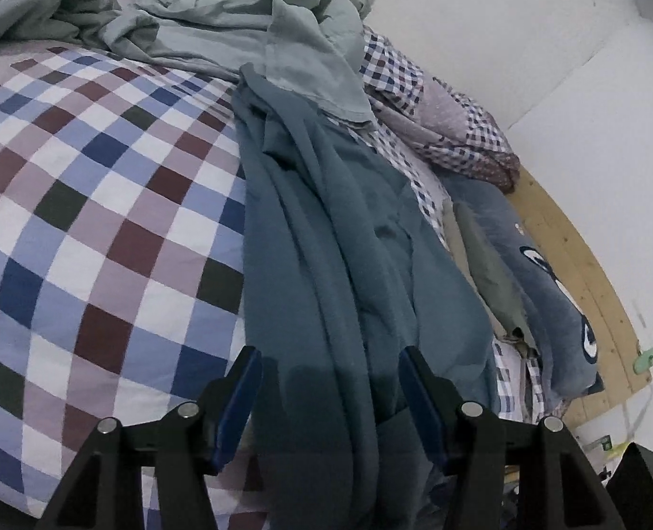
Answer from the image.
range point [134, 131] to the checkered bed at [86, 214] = 77 millimeters
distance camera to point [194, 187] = 161 millimeters
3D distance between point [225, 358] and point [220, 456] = 72 millimeters
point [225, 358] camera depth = 133 millimeters
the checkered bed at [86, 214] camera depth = 106 millimeters
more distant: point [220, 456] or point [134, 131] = Point [134, 131]
